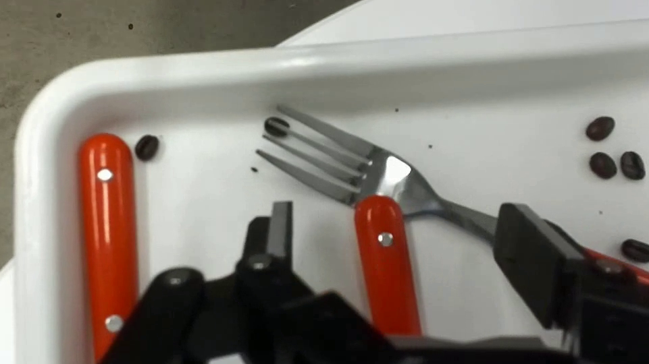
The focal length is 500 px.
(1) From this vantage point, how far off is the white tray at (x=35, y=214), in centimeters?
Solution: 14.9 cm
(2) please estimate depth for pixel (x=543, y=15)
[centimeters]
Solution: 21.7 cm
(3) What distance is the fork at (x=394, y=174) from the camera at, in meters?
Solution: 0.187 m
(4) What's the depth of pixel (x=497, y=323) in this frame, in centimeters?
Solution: 18.5 cm
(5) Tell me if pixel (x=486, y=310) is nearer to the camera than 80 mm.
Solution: no
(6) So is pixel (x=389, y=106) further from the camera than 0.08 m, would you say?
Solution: yes
